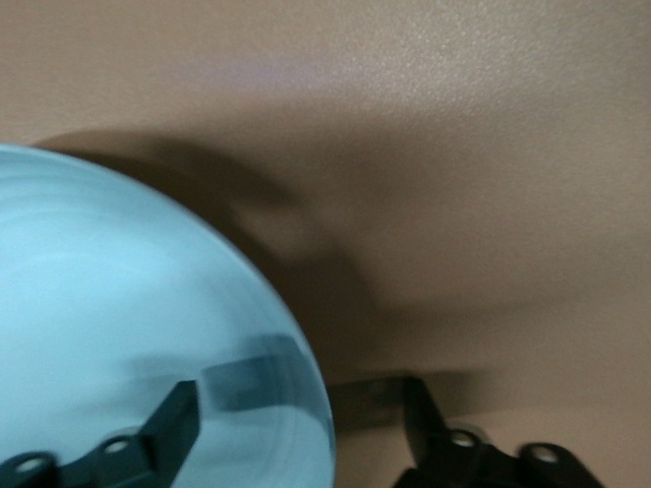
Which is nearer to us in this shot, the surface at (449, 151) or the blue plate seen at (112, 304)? The surface at (449, 151) is nearer.
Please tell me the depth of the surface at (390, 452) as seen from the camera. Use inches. Maybe 6.2in.
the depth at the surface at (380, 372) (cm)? 14.8cm, roughly.
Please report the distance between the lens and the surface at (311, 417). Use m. Roughly 0.149m from the viewpoint.
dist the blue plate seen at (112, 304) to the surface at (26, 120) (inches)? Roughly 2.8in.
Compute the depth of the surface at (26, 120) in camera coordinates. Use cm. Estimated at 13.2cm.
